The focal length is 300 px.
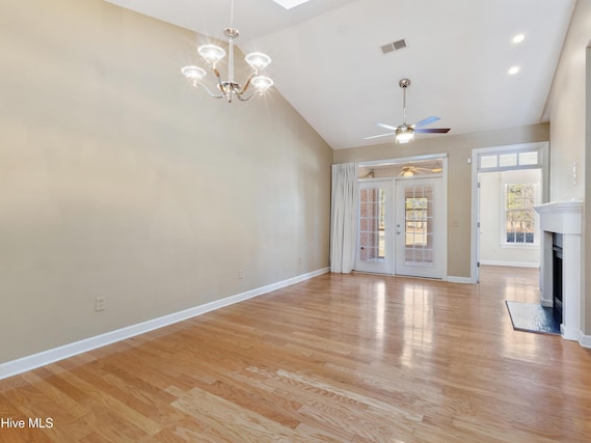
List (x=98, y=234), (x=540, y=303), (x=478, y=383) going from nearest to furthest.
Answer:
(x=478, y=383)
(x=98, y=234)
(x=540, y=303)

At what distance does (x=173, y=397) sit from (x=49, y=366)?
50.0 inches

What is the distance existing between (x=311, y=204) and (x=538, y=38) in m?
4.12

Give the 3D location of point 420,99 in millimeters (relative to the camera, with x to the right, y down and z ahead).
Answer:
(2022, -1991, 4932)

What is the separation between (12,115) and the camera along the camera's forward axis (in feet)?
7.54

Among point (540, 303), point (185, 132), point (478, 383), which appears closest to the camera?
point (478, 383)

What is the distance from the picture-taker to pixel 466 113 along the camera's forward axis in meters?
5.18

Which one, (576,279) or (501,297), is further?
(501,297)

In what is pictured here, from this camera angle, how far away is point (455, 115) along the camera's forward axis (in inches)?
207

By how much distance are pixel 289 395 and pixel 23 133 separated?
9.30 feet

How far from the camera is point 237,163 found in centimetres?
437

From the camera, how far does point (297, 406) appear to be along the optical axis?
193 centimetres

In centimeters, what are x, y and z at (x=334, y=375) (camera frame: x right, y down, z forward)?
(30, 118, 231)

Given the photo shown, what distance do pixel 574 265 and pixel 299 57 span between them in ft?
13.7

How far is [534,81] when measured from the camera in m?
4.35

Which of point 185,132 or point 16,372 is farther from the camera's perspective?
point 185,132

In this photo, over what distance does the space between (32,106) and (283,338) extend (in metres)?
2.97

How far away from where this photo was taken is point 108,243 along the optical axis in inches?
114

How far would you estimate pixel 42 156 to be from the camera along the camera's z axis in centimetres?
245

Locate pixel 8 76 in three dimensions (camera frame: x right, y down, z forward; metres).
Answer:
(-2.19, -1.11, 2.28)

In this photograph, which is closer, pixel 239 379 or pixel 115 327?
pixel 239 379

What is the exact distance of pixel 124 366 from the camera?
7.99 ft

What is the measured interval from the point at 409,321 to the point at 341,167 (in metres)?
4.09
